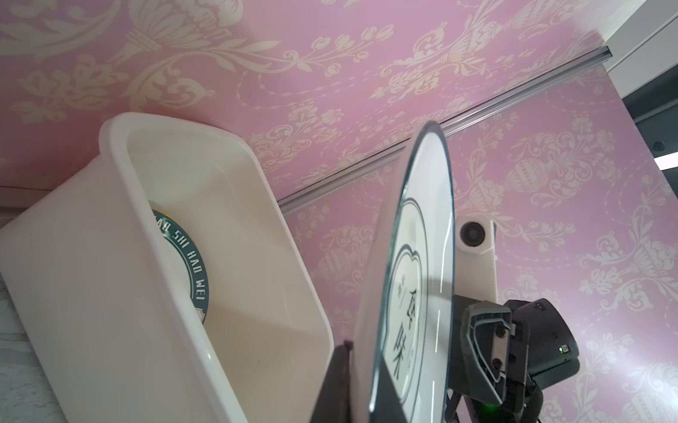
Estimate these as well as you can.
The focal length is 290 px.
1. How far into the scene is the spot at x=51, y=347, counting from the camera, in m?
Approximately 0.283 meters.
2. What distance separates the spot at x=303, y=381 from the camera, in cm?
The spot at x=303, y=381 sits about 39.8 centimeters away.
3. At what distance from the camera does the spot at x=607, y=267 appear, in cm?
Close to 66.6 centimeters.
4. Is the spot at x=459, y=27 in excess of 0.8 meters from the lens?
no
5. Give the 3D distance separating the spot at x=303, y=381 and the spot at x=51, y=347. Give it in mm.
I get 256 millimeters.
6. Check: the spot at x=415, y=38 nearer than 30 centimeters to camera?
no
